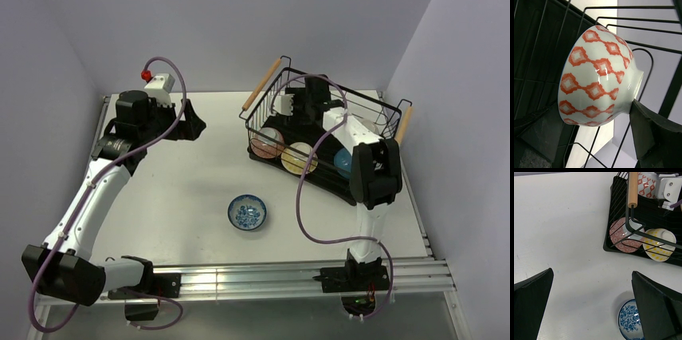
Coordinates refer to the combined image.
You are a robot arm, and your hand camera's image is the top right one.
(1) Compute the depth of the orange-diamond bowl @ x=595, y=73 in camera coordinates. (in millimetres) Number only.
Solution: 106
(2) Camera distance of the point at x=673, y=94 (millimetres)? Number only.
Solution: 184
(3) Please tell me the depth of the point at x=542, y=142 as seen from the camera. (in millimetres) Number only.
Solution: 95
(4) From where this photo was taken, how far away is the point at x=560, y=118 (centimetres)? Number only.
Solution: 13.4
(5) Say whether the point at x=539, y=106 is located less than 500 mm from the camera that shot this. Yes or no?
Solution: yes
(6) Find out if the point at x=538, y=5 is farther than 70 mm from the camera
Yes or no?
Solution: yes
